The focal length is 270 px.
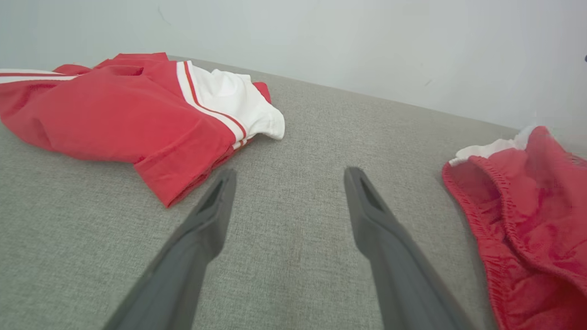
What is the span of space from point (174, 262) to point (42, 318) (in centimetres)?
13.0

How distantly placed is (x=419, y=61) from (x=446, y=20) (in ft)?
0.277

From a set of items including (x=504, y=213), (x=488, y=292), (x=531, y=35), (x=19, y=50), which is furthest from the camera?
(x=19, y=50)

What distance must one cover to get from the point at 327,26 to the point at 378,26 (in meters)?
0.099

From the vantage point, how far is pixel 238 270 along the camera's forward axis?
166mm

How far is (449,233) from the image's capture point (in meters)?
0.217

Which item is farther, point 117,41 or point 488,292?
point 117,41

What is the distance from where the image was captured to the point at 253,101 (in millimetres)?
277

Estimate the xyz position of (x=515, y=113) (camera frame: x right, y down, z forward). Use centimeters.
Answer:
(50.6, -11.7, 60.4)

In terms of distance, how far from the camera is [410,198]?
0.237 meters

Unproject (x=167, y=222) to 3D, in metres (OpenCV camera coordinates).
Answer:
(-0.086, 0.040, 0.180)

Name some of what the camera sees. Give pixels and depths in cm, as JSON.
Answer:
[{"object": "shorts", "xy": [554, 207], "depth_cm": 22.8}, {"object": "shirt", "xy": [120, 113], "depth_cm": 19.3}]

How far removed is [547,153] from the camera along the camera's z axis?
25.4cm

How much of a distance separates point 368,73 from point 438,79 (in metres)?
0.149

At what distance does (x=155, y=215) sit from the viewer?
0.182 meters

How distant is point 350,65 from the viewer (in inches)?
22.40

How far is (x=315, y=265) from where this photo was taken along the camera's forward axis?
178mm

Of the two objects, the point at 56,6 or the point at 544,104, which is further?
the point at 544,104
